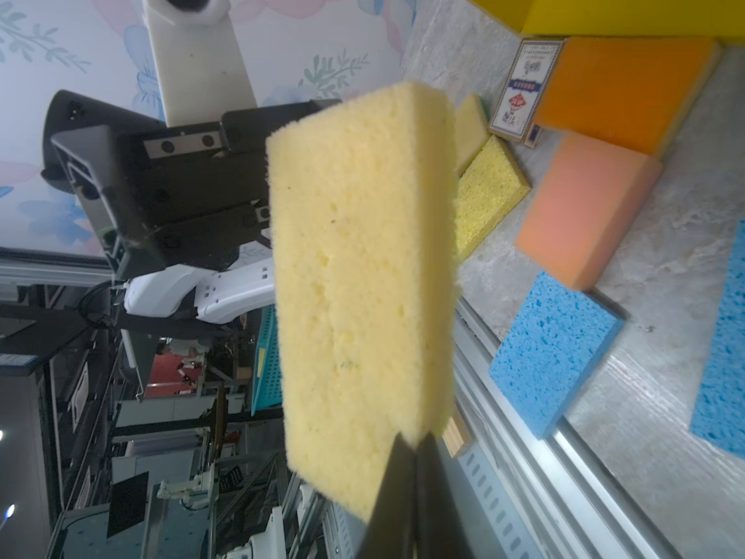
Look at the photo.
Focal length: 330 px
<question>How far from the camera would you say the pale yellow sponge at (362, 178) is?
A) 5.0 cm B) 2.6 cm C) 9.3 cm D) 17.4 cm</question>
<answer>C) 9.3 cm</answer>
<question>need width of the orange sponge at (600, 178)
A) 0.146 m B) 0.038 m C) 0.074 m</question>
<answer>C) 0.074 m</answer>
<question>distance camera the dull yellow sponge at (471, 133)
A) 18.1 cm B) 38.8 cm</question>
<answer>B) 38.8 cm</answer>
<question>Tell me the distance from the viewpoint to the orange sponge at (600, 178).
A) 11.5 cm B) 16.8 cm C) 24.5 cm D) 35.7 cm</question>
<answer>C) 24.5 cm</answer>
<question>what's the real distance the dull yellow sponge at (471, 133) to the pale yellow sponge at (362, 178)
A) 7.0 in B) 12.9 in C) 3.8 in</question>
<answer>B) 12.9 in</answer>
